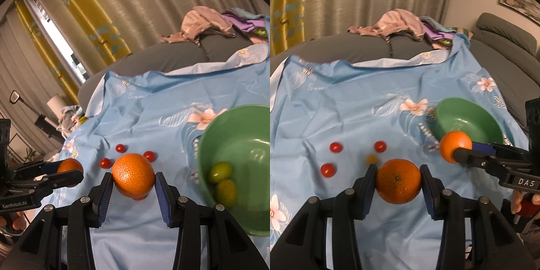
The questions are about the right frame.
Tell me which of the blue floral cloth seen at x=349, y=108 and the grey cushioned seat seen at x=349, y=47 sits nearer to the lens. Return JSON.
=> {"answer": "blue floral cloth"}
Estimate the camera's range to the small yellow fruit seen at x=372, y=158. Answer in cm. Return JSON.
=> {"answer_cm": 25}
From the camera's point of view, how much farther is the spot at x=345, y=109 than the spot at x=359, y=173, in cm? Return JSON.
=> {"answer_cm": 10}
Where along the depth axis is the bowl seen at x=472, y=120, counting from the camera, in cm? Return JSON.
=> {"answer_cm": 37}
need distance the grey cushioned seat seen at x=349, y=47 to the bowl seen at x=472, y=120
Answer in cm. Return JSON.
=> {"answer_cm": 56}
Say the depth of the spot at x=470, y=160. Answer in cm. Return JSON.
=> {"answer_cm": 13}
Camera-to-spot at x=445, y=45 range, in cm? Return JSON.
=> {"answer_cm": 61}
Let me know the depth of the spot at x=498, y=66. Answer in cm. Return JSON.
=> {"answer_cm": 58}
